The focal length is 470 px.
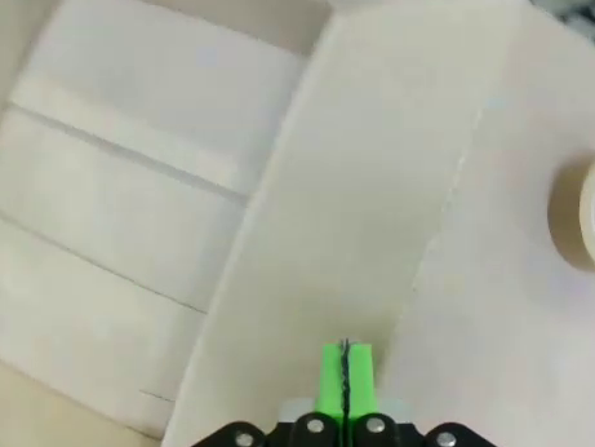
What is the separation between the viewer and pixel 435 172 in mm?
261

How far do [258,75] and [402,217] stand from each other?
0.176 meters

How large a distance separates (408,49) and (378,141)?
0.062 m

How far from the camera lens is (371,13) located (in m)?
0.262

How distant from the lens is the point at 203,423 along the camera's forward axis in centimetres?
25.8

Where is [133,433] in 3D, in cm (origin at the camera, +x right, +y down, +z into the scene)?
(-14.2, 17.7, 34.8)

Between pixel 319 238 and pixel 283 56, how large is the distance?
0.577 ft

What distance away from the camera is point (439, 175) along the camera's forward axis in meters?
0.261

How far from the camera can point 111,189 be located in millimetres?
353

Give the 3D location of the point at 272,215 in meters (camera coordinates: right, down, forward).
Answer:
(-0.014, -0.005, 0.260)

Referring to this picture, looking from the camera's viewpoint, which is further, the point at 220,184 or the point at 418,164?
the point at 220,184

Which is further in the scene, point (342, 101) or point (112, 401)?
point (112, 401)

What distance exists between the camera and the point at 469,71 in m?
0.263

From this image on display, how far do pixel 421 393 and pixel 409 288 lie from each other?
0.519 feet

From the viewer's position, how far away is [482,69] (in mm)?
263

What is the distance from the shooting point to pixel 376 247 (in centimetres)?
26.0

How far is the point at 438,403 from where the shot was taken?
36.9cm

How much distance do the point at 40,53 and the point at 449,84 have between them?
33.7 cm

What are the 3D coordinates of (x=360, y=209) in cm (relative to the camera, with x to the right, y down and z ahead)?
(3.6, -0.8, 26.0)

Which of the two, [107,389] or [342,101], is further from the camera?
[107,389]

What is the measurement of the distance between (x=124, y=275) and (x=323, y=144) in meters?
0.200
